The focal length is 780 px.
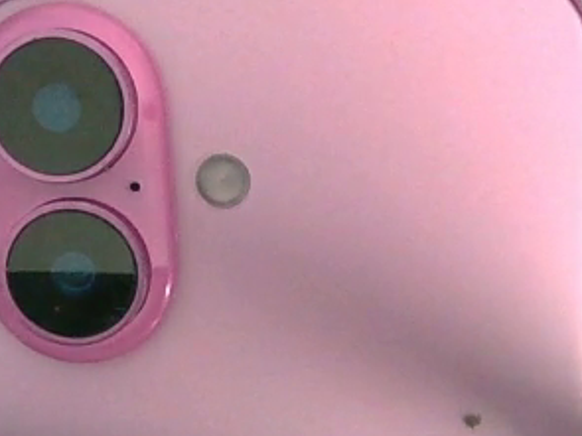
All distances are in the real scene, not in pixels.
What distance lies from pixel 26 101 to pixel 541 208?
54 millimetres

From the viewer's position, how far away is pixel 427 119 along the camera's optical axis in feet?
0.26

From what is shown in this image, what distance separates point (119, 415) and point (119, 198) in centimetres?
2.4

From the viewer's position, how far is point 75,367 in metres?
0.08

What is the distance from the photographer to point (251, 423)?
0.279 ft

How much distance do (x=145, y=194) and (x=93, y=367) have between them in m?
0.02

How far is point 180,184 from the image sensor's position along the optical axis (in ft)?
0.26

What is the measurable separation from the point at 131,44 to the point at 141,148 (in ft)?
0.03

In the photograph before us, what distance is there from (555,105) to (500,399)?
3.2 cm

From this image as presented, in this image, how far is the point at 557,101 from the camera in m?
0.08

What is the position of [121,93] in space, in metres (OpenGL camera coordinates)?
(-0.017, 0.012, -0.078)

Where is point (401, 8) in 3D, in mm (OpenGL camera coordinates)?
(11, 21, -78)

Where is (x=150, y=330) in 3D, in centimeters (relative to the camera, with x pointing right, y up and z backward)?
(-1.5, -1.2, -8.2)

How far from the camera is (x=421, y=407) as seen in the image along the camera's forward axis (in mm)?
85

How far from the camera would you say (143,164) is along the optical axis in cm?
7.9

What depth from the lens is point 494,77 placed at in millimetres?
80

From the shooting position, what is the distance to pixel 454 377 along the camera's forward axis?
8.5cm
